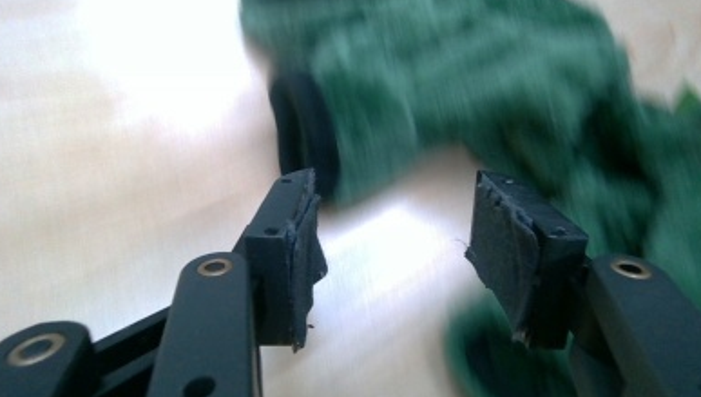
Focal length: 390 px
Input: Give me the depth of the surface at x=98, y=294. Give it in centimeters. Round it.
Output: Around 12 cm
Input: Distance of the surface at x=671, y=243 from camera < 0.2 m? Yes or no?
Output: Yes
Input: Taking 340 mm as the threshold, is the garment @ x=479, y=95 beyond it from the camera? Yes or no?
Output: No
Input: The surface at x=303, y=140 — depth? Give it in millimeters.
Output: Around 123 mm
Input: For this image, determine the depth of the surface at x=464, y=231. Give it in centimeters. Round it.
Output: Around 15 cm
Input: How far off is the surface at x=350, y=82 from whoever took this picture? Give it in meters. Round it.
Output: Around 0.15 m
